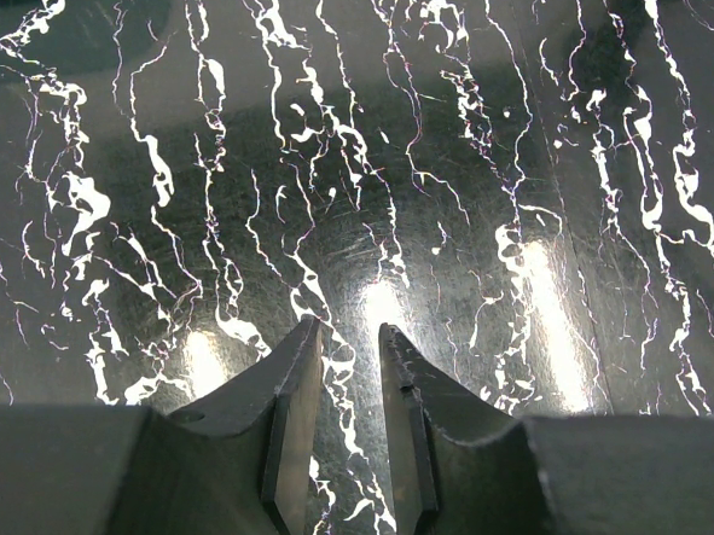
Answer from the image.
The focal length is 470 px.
### What's the distance to the spot at <680, 237> from the camera position?
39 centimetres.

### Any idea how far the spot at <680, 237> is from the spot at <349, 335>?
29 centimetres.

### What's the camera depth reading for the spot at <643, 105>?
40 centimetres.

### How far does the camera sit from the spot at <355, 481>?
34 centimetres.

### Is the separation between the spot at <472, 242> and the camera under 18 centimetres?
Nope.

